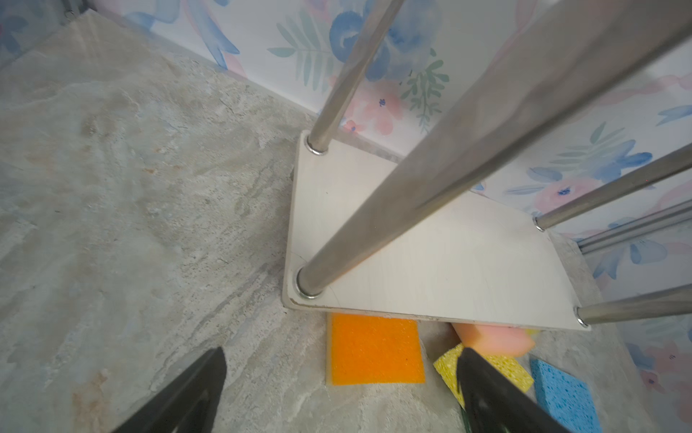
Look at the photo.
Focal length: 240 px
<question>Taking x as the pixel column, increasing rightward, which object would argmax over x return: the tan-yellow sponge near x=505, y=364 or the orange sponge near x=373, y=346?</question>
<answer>the tan-yellow sponge</answer>
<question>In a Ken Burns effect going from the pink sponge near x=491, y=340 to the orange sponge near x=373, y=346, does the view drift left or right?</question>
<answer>left</answer>
